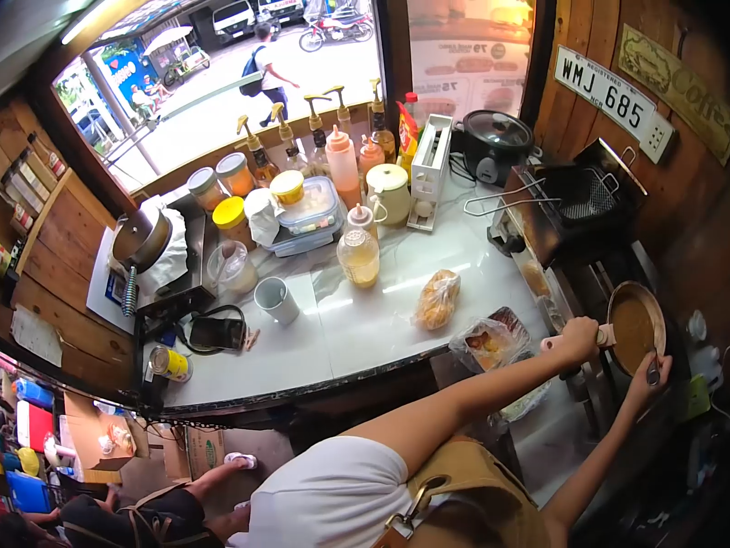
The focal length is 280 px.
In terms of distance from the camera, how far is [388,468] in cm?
18.3

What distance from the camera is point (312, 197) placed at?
70.3cm

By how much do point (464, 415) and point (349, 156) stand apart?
2.075ft

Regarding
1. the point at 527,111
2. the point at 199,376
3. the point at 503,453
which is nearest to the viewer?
the point at 503,453

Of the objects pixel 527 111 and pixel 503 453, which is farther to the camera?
pixel 527 111

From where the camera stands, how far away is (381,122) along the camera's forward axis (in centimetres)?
69.2

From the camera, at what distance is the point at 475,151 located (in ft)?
2.44

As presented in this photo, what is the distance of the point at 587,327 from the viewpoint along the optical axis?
348 millimetres

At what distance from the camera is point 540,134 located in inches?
31.35

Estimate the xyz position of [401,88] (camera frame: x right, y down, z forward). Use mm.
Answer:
(108, -508, 648)

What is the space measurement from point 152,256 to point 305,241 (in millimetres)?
390

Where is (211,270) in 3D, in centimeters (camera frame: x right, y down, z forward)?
(-38.6, -0.9, 63.7)

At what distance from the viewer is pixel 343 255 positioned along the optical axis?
22.41 inches

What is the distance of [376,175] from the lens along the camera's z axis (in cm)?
66.3

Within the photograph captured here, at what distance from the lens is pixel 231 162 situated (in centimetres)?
65.4

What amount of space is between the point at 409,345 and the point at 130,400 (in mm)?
764

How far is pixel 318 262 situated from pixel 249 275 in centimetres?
18.6

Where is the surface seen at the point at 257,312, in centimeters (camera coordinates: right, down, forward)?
(-27.0, 9.8, 66.8)

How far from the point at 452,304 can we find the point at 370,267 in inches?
7.81

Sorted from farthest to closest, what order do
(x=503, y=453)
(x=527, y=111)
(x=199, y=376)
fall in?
(x=527, y=111) > (x=199, y=376) > (x=503, y=453)

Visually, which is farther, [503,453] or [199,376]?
[199,376]

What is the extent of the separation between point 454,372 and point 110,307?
0.92 metres
